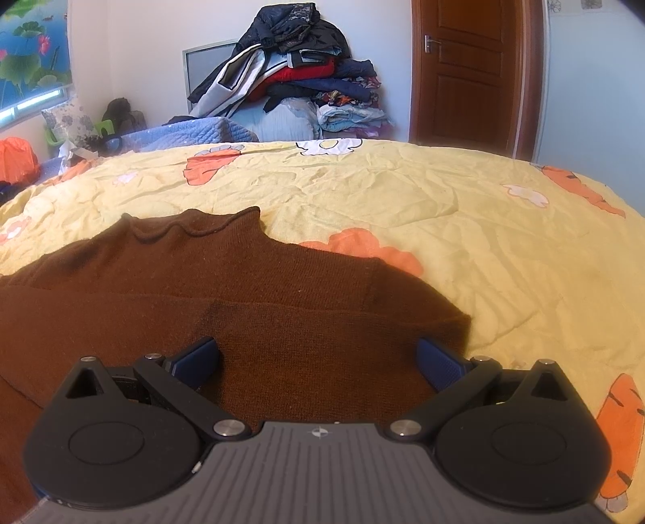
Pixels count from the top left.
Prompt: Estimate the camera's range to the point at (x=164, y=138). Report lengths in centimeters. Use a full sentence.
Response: The distance between the lens and the point at (x=164, y=138) is 68.5 cm.

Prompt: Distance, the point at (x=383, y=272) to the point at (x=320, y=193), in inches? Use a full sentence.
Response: The point at (x=383, y=272) and the point at (x=320, y=193) sit about 5.7 in from each other.

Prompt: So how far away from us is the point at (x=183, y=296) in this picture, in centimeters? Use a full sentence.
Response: The camera is separated from the point at (x=183, y=296) by 17.9 cm.

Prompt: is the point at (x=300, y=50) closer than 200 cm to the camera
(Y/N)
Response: Y

